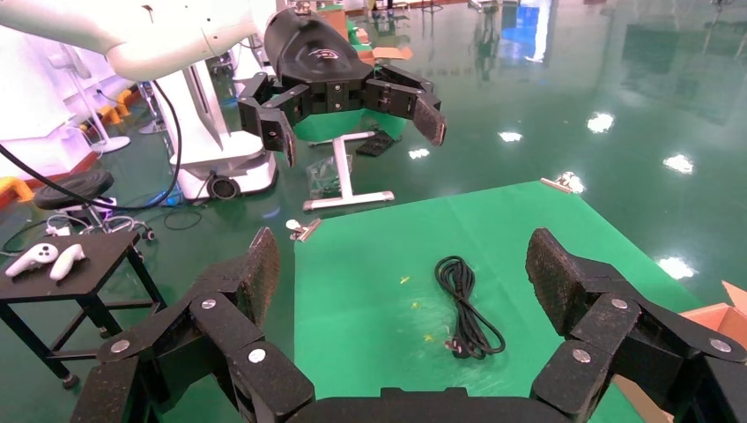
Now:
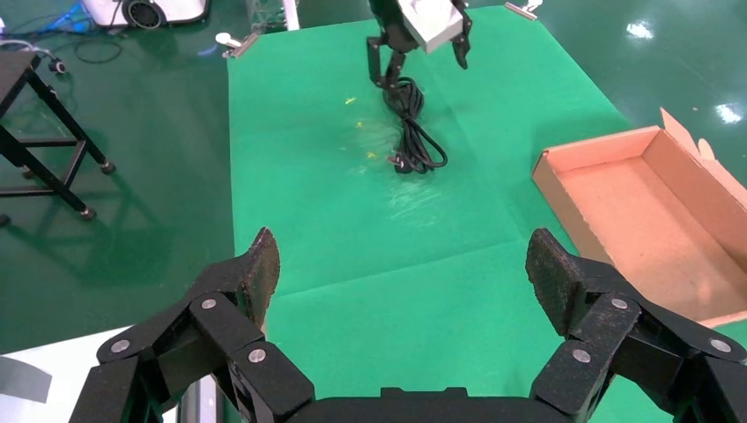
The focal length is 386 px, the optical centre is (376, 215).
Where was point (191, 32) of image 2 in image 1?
[259, 199]
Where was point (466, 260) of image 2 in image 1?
out of view
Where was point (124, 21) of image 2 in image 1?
[207, 194]
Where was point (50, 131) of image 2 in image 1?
[131, 291]
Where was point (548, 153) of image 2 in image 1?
hidden
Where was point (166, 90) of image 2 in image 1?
[233, 251]
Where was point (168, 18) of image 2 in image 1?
[242, 189]
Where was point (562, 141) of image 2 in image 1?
hidden
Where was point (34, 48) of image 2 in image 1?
[134, 222]
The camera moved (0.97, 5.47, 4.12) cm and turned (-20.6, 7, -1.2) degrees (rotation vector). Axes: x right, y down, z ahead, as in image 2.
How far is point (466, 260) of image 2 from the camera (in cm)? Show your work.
In image 1: out of view, so can't triangulate
Depth ≈ 44.7 cm
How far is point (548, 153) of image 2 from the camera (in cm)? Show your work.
In image 1: hidden, so can't triangulate
Depth ≈ 48.8 cm
